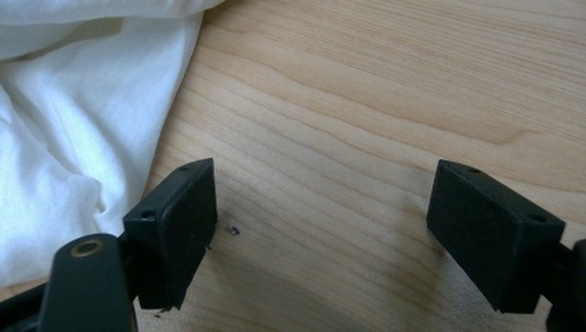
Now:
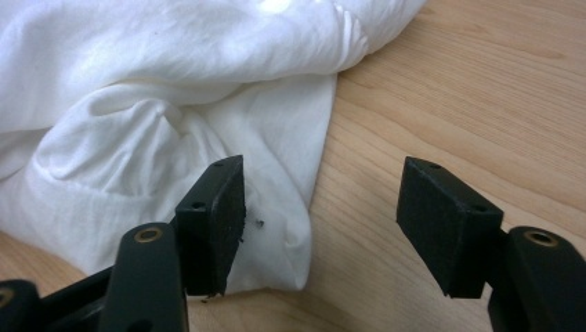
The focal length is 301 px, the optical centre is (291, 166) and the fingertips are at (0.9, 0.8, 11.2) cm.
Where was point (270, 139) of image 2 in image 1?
[92, 98]
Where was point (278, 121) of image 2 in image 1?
[111, 76]
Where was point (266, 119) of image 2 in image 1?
[91, 76]
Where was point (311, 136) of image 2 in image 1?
[154, 90]
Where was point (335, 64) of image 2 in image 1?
[189, 4]
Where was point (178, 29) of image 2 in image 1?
out of view
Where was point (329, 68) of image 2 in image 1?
[182, 9]
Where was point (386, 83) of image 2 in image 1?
[261, 26]
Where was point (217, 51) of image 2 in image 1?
out of view
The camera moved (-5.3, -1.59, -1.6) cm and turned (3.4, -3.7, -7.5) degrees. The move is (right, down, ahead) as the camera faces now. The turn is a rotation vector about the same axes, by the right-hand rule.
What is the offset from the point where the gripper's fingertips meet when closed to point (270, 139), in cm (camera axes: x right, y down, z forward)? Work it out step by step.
Match in image 1: (92, 98)
Lens distortion: small
Without the rotation = (92, 98) rotated by (-3.4, 3.7, 7.5) degrees = (130, 96)
Disparity in x = 130 − 270 = -140 px
Pixels from centre = 130 − 291 = -161 px
Depth = (focal length × move right − pixels from centre × move ahead) / disparity = (301 × (-5.3) − (-161) × (-1.6)) / (-140) = (-1595.3 − 257.6) / (-140) = -1852.9 / (-140) = 13.2 cm
Right of the camera = (x − centre x) × depth / focal length = (270 − 291) × 13.2 / 301 = -0.9 cm
Down from the camera = (y − centre y) × depth / focal length = (139 − 166) × 13.2 / 301 = -1.2 cm
Offset = (right, down, depth) − fingertips = (-0.9, -1.2, 13.2) − (0.9, 0.8, 11.2) = (-1.8, -2.0, 2.0) cm
Between the fingers? no
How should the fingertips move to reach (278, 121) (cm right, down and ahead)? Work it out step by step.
Match in image 1: (111, 76)
Lens distortion: small
Without the rotation = (111, 76) rotated by (-3.4, 3.7, 7.5) degrees = (151, 78)
Disparity in x = 151 − 278 = -127 px
Pixels from centre = 151 − 291 = -140 px
Depth = (focal length × move right − pixels from centre × move ahead) / disparity = (301 × (-5.3) − (-140) × (-1.6)) / (-127) = (-1595.3 − 224) / (-127) = -1819.3 / (-127) = 14.3 cm
Right of the camera = (x − centre x) × depth / focal length = (278 − 291) × 14.3 / 301 = -0.6 cm
Down from the camera = (y − centre y) × depth / focal length = (121 − 166) × 14.3 / 301 = -2.1 cm
Offset = (right, down, depth) − fingertips = (-0.6, -2.1, 14.3) − (0.9, 0.8, 11.2) = (-1.5, -2.9, 3.1) cm
Between the fingers? no
